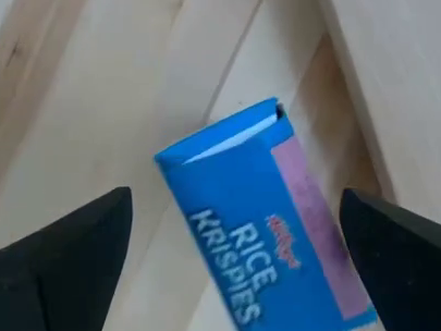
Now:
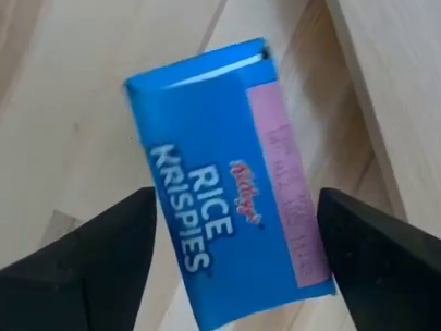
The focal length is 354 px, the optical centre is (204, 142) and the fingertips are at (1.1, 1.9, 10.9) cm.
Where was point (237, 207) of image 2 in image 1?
[278, 256]
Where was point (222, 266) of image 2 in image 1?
[273, 312]
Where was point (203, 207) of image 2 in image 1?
[247, 262]
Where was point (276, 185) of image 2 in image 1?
[309, 230]
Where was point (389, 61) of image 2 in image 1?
[396, 110]
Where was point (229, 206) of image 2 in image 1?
[270, 256]
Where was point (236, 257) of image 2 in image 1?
[284, 302]
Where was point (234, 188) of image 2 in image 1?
[273, 240]
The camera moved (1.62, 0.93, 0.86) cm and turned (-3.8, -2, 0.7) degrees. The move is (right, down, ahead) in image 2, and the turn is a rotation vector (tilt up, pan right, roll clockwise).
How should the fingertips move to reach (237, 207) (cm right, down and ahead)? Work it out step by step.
In image 1: (278, 256)
Lens distortion: small
Corrected for the turn = (278, 256) rotated by (3.8, 2, -0.7) degrees = (291, 230)
Disparity in x = 291 - 237 = 54 px
Pixels from centre = 291 - 204 = 87 px
Depth = (focal length × move right - pixels from centre × move ahead) / disparity = (354 × 1.62 - 87 × 0.86) / 54 = (573.48 - 74.82) / 54 = 498.66 / 54 = 9.2 cm
Right of the camera = (x - centre x) × depth / focal length = (237 - 204) × 9.2 / 354 = 0.9 cm
Down from the camera = (y - centre y) × depth / focal length = (207 - 142) × 9.2 / 354 = 1.7 cm
Offset = (right, down, depth) - fingertips = (0.9, 1.7, 9.2) - (1.1, 1.9, 10.9) = (-0.2, -0.2, -1.7) cm
Would closing now pinch that exact spot? yes
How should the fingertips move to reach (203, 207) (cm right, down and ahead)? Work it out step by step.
In image 1: (247, 262)
Lens distortion: small
Corrected for the turn = (247, 262) rotated by (3.8, 2, -0.7) degrees = (260, 236)
Disparity in x = 260 - 203 = 57 px
Pixels from centre = 260 - 204 = 56 px
Depth = (focal length × move right - pixels from centre × move ahead) / disparity = (354 × 1.62 - 56 × 0.86) / 57 = (573.48 - 48.16) / 57 = 525.32 / 57 = 9.2 cm
Right of the camera = (x - centre x) × depth / focal length = (203 - 204) × 9.2 / 354 = 0.0 cm
Down from the camera = (y - centre y) × depth / focal length = (207 - 142) × 9.2 / 354 = 1.7 cm
Offset = (right, down, depth) - fingertips = (0.0, 1.7, 9.2) - (1.1, 1.9, 10.9) = (-1.1, -0.2, -1.7) cm
Would closing now pinch that exact spot? yes
